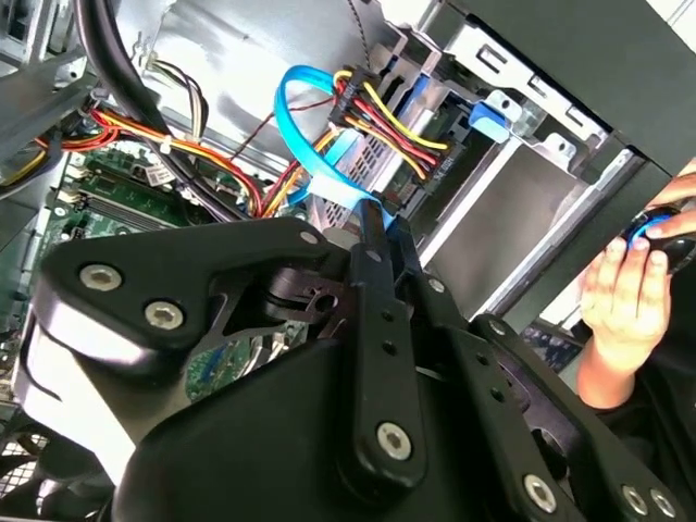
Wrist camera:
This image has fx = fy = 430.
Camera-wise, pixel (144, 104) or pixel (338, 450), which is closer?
pixel (338, 450)
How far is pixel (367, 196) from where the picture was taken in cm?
16.4
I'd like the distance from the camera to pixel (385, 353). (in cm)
8.2
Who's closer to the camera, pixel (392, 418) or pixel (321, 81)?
pixel (392, 418)
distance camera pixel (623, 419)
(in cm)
55.5
